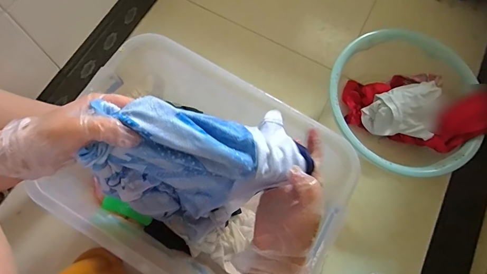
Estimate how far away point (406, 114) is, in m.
0.777
